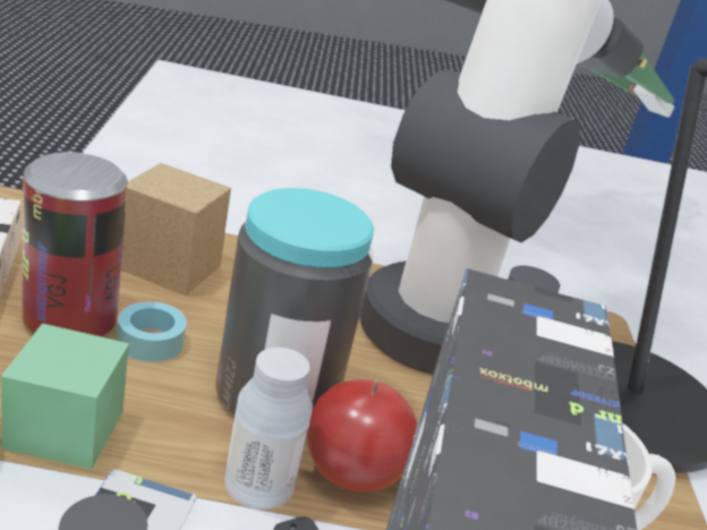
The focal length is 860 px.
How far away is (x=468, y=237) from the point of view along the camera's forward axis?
2.065ft

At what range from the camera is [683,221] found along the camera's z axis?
1.04 metres

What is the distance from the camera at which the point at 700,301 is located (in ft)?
2.84

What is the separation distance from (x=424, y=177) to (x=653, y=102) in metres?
0.44

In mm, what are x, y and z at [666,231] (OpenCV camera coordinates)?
(227, -24, 623)

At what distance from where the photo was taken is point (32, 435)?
504mm

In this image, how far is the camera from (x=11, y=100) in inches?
99.60

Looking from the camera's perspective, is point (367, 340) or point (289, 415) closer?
point (289, 415)

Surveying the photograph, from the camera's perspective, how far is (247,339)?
0.54 m

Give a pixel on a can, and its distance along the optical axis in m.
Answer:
(73, 242), 0.562 m

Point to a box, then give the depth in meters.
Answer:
(175,227), 0.665 meters

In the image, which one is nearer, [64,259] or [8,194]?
[64,259]

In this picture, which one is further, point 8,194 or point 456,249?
point 8,194

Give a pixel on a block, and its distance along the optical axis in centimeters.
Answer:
(64,395), 48.7 centimeters

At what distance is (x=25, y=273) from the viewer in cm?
58.7

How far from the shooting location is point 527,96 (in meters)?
0.58

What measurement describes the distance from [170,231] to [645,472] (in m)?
0.39

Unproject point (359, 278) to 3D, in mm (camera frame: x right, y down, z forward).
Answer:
(4, 8, 527)

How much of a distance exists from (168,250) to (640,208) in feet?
2.04

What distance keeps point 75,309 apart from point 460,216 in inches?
10.94

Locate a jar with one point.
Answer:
(296,287)
